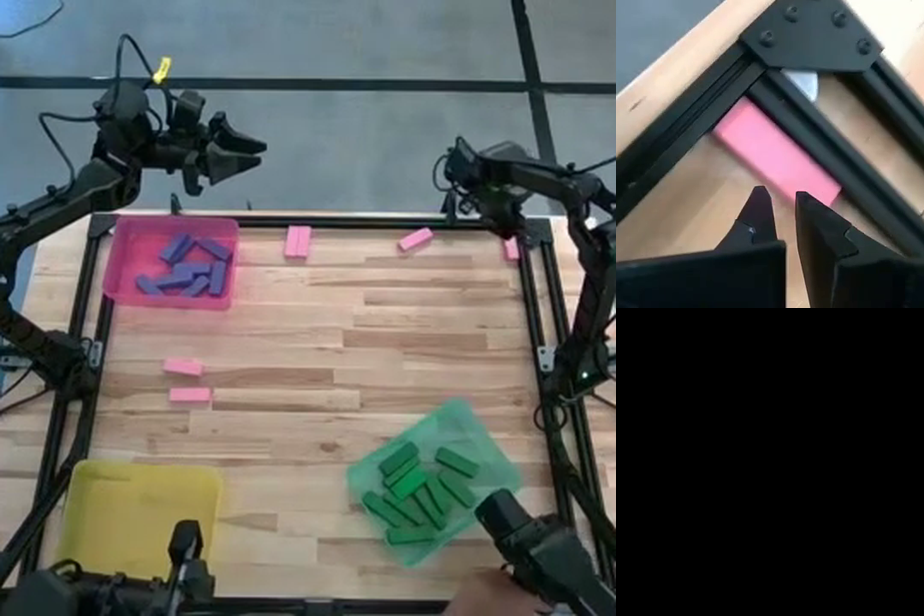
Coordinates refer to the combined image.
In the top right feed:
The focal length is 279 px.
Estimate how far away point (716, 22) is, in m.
0.15
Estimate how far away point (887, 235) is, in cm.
17.5
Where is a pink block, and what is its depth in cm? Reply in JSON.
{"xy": [777, 162], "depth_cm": 14.7}
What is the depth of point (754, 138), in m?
0.14
